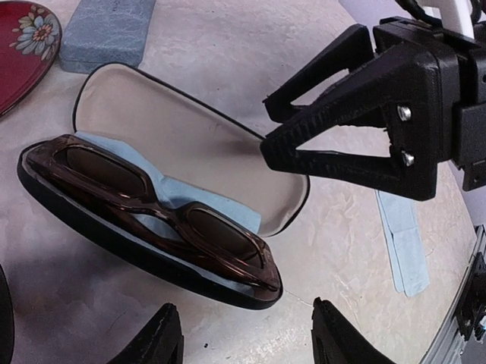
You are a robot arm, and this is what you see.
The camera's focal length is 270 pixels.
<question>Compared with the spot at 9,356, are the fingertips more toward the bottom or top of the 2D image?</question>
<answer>The fingertips are closer to the top edge than the spot at 9,356.</answer>
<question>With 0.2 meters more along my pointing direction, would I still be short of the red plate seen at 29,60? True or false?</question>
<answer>false</answer>
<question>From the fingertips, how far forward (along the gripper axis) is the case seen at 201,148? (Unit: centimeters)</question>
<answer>Estimated 10 centimeters.</answer>
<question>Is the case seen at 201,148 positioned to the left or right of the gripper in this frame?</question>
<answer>From what I can see, left.</answer>
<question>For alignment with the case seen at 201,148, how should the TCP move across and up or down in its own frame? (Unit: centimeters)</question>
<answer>Aligning the claw with the case seen at 201,148 in the gripper frame takes 3 centimeters left and 3 centimeters up.</answer>
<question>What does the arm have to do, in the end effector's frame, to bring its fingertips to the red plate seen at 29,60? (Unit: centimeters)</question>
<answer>Shift 17 centimeters left, 11 centimeters up and 11 centimeters forward.</answer>
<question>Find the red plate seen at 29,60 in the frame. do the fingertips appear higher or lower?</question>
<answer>In the frame, the fingertips appear lower than the red plate seen at 29,60.</answer>
